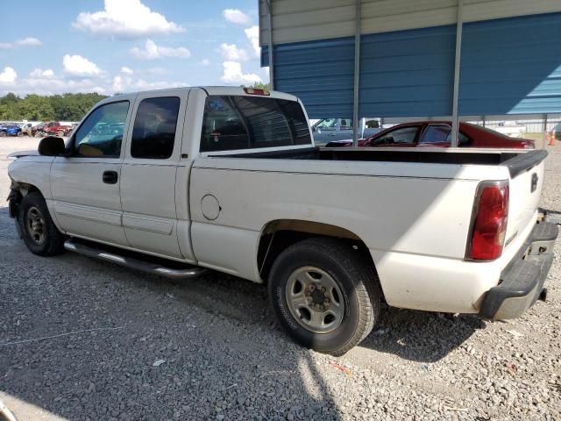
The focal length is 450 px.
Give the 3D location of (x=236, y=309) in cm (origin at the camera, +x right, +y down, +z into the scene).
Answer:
(-40, 90, 414)

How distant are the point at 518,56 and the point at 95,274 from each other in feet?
24.8

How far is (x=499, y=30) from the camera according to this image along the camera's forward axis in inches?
306

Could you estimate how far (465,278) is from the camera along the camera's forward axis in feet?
8.62

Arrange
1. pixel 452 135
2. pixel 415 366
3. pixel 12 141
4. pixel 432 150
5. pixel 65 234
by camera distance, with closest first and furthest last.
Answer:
pixel 415 366 → pixel 432 150 → pixel 65 234 → pixel 452 135 → pixel 12 141

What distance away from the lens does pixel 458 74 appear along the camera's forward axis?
810 cm

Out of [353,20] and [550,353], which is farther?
[353,20]

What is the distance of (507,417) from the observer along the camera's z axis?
2.62m

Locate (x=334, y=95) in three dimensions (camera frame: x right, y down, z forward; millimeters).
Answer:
(1112, -2379, 9359)

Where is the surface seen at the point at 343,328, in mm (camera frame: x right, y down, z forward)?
(439, 825, 3174)

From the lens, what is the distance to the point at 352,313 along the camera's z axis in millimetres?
3104

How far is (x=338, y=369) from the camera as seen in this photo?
3.15 m

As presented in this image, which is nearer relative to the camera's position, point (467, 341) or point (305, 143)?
point (467, 341)

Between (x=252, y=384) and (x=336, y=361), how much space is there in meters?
0.65

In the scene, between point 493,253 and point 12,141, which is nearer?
point 493,253

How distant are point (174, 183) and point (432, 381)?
2477 millimetres

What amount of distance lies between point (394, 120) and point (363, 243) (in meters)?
14.7

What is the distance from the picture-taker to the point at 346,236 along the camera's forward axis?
10.1ft

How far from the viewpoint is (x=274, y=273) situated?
344 cm

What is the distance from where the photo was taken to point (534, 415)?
8.61ft

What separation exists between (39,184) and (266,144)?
2830 millimetres

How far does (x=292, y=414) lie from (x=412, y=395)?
30.7 inches

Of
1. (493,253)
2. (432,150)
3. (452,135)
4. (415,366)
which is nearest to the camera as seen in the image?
(493,253)
